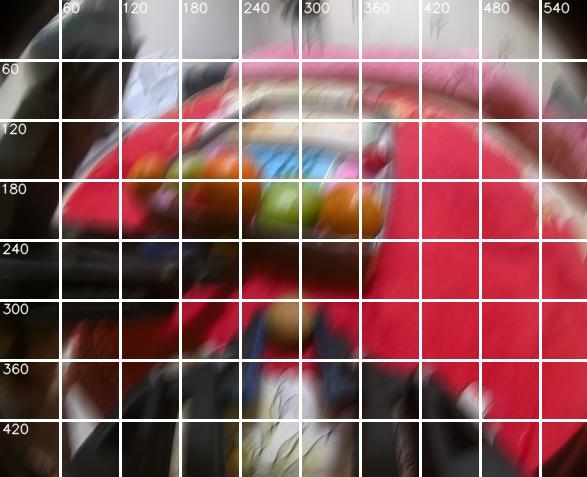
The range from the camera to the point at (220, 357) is 7 cm.
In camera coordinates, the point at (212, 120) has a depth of 35 cm.
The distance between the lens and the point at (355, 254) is 12 cm.
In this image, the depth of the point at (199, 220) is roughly 15 cm.
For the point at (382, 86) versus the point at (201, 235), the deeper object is the point at (382, 86).
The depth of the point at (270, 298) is 14 cm.
